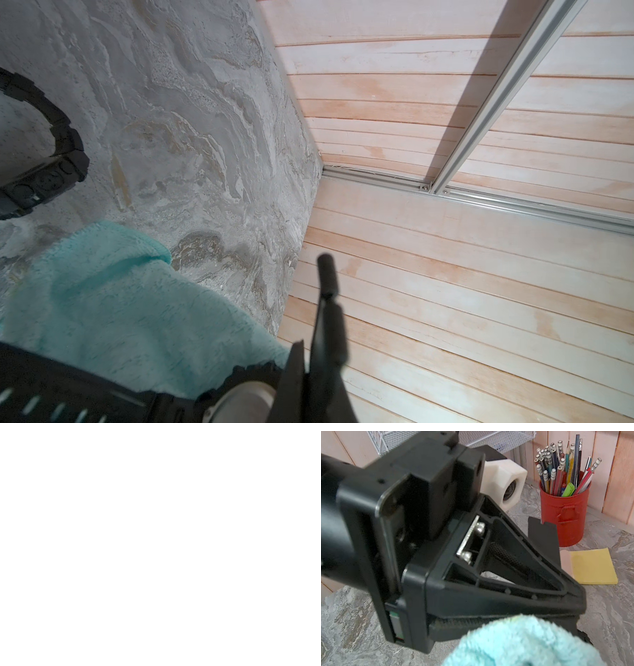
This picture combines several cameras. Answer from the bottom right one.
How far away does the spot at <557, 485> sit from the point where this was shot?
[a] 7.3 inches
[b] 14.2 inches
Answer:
[b] 14.2 inches
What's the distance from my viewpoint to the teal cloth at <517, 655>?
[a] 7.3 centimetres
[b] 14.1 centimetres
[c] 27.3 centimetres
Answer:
[a] 7.3 centimetres
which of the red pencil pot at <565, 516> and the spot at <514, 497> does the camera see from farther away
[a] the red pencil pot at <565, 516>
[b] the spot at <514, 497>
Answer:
[a] the red pencil pot at <565, 516>
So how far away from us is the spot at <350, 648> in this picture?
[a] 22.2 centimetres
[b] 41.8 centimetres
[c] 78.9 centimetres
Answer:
[b] 41.8 centimetres
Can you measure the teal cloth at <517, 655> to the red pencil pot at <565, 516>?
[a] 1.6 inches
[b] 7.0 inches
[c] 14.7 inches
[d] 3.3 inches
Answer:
[c] 14.7 inches
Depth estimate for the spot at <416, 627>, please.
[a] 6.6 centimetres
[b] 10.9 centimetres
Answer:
[b] 10.9 centimetres
